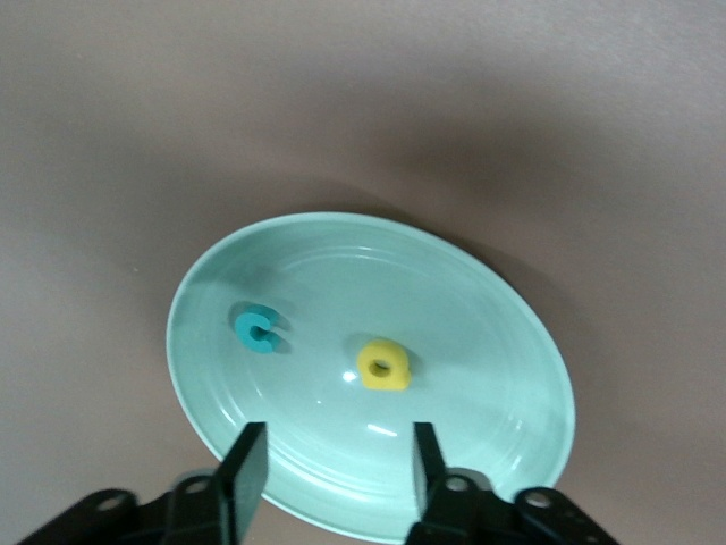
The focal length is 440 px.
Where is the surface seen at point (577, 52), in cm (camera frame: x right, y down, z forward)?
(7.1, -7.6, 14.7)

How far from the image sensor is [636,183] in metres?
0.160

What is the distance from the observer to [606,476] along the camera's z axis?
0.224 metres

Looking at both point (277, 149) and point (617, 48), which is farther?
point (277, 149)

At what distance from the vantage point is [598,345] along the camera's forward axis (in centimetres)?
19.3

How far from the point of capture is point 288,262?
205 millimetres

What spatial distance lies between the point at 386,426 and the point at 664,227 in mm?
161

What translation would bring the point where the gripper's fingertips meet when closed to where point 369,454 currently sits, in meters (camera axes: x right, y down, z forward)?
(0.012, 0.039, 0.087)

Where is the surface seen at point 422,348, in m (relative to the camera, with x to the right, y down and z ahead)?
(0.027, 0.034, 0.212)

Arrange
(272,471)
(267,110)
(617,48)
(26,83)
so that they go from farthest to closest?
(272,471) → (26,83) → (267,110) → (617,48)

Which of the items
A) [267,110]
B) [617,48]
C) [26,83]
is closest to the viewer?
[617,48]

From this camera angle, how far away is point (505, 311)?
185 millimetres

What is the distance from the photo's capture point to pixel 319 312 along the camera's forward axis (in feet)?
0.712

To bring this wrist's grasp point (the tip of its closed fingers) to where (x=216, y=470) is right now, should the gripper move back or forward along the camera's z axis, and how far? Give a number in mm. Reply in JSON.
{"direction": "back", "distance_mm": 41}

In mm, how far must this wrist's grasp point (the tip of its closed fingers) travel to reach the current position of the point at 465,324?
77

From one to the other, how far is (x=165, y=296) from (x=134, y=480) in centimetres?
18.9

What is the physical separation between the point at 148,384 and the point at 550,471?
0.241 meters

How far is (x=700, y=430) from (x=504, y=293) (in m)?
0.119

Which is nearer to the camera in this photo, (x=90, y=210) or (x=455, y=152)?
(x=455, y=152)

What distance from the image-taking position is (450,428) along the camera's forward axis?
22.9 centimetres

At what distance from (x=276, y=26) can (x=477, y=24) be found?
2.95 inches

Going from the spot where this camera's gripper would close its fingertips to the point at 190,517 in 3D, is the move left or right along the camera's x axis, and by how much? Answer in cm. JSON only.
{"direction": "left", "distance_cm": 3.0}

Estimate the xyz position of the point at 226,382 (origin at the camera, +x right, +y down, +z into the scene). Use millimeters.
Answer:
(-79, 59, 247)

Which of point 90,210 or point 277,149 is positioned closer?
point 277,149

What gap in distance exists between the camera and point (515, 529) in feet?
0.336

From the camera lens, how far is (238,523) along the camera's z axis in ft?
0.404

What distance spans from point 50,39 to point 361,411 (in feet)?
0.750
